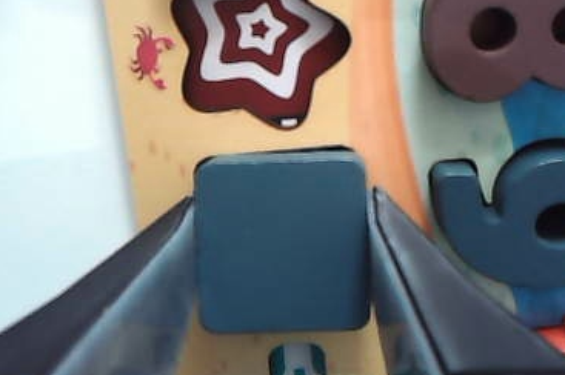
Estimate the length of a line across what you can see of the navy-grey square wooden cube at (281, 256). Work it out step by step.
Actual span: about 3.1 cm
Endpoints: (279, 152), (284, 330)
Apparent span = sqrt((284 - 279)^2 + (330 - 152)^2) = 178 px
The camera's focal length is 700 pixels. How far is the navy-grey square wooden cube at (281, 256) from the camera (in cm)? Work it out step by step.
Distance = focal length * actual span / apparent span = 700 * 3.1 / 178 = 12.2 cm
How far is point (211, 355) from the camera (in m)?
0.16
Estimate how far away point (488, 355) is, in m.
0.07
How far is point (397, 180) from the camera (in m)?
0.15
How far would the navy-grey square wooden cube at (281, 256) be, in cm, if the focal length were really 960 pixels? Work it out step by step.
Distance = focal length * actual span / apparent span = 960 * 3.1 / 178 = 16.7 cm
